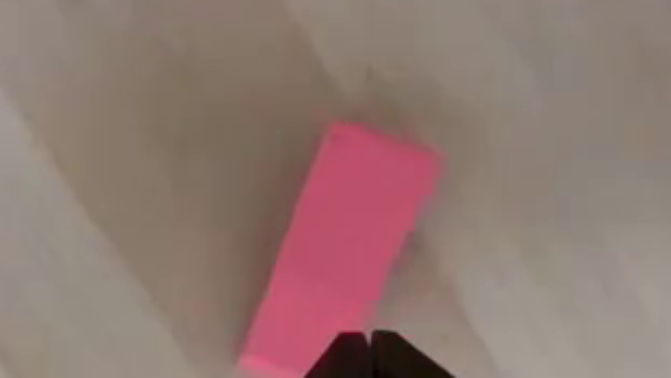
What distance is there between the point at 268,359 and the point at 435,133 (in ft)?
0.164

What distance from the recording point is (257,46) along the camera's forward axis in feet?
0.389

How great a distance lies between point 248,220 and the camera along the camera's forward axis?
0.124 m

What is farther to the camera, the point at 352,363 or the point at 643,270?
the point at 643,270

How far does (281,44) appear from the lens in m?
0.119

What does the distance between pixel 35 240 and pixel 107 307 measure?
0.018 m

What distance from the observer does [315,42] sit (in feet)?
0.392

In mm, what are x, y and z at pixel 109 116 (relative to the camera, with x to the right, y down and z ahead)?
(-39, -12, 119)

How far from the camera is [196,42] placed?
11.8cm

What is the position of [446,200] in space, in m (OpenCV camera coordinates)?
(0.019, 0.002, 0.126)

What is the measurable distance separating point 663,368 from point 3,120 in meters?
0.128

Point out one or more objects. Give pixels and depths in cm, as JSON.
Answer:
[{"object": "small pink eraser", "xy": [342, 250], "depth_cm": 12.3}]

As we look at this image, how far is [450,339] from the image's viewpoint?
0.429 feet

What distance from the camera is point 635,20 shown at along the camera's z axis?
123mm

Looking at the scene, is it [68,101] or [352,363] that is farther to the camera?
[68,101]

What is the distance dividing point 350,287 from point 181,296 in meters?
0.031

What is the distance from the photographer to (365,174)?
0.399ft
